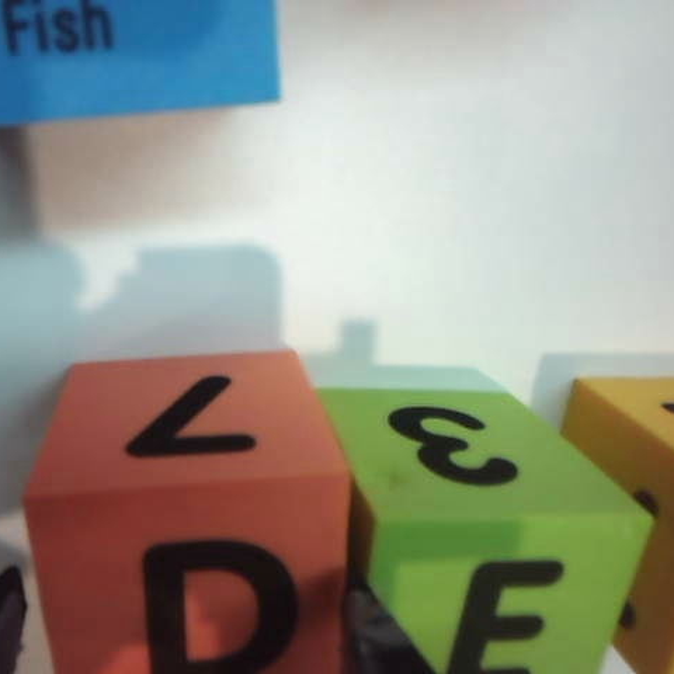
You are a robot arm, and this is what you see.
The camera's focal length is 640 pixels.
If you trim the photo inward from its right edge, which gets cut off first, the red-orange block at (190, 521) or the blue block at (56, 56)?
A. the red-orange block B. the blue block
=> A. the red-orange block
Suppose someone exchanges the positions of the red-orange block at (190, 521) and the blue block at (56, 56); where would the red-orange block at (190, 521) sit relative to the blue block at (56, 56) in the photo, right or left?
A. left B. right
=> A. left
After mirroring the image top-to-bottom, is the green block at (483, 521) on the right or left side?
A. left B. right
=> B. right
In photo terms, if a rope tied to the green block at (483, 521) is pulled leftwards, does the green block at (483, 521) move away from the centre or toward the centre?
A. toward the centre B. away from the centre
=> A. toward the centre
